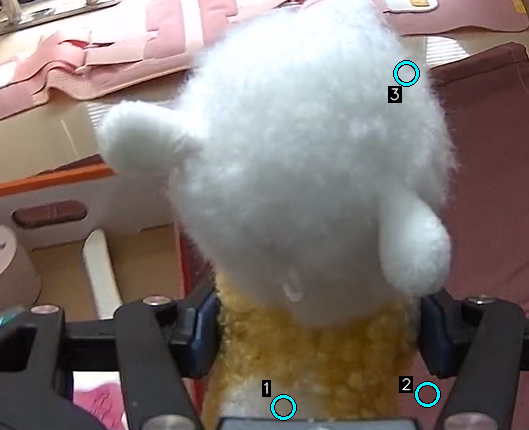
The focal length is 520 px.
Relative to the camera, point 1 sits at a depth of 10.4 cm.
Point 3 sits 7.7 cm from the camera.
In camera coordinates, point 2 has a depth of 30.6 cm.
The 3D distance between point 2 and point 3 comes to 27.9 cm.
